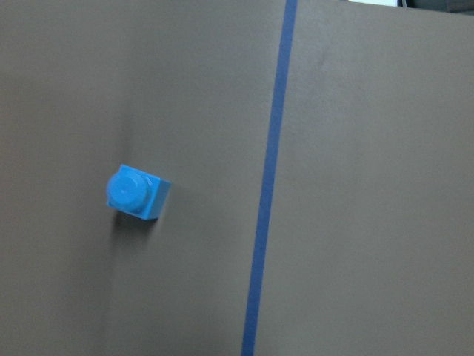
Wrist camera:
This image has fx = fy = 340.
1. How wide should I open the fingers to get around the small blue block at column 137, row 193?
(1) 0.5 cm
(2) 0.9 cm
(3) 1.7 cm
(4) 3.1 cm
4
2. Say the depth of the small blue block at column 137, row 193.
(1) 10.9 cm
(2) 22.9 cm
2
